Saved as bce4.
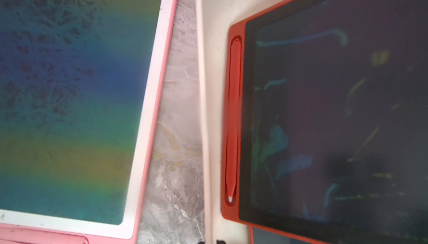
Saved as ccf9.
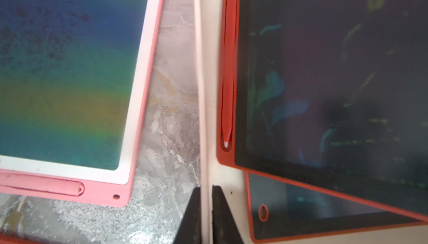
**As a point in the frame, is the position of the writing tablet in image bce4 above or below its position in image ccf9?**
Below

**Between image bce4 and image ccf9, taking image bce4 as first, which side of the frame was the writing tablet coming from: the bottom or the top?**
The bottom

